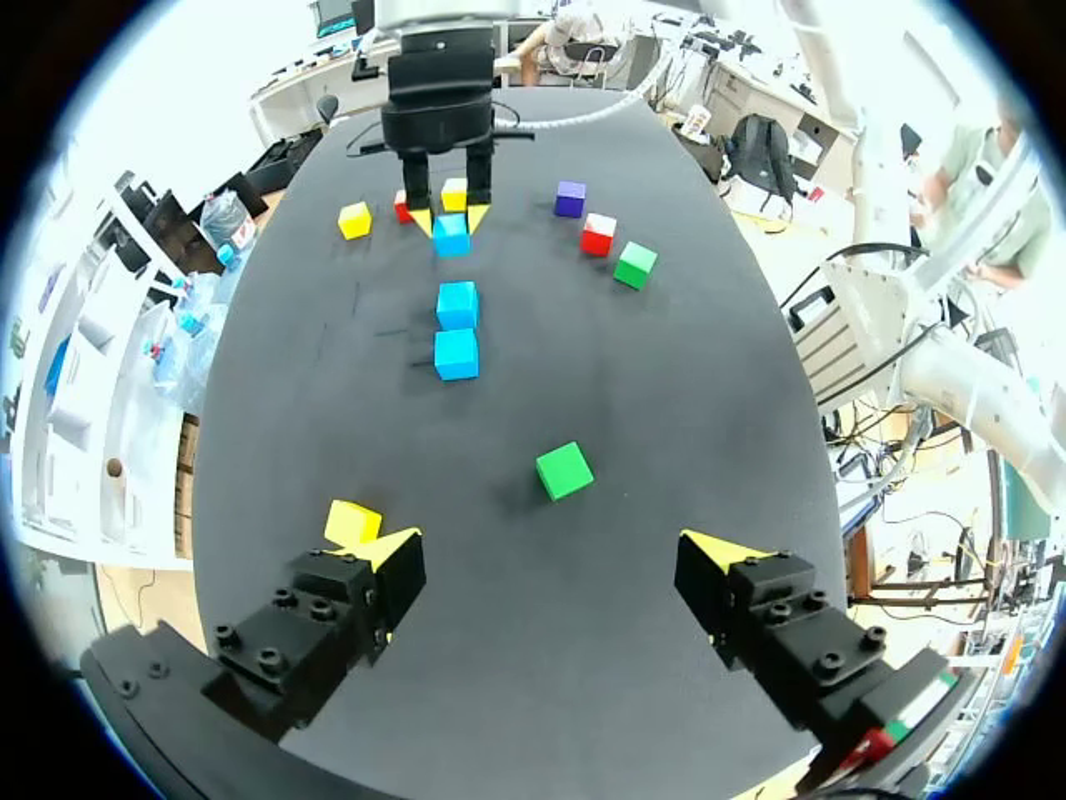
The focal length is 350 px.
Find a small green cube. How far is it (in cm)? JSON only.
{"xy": [563, 474], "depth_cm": 23.0}
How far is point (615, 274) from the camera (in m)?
0.319
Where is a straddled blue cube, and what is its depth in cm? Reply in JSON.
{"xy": [457, 345], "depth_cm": 25.9}
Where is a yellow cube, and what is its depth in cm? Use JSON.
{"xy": [357, 220], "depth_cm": 31.7}
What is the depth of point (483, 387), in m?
0.280
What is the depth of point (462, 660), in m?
0.206
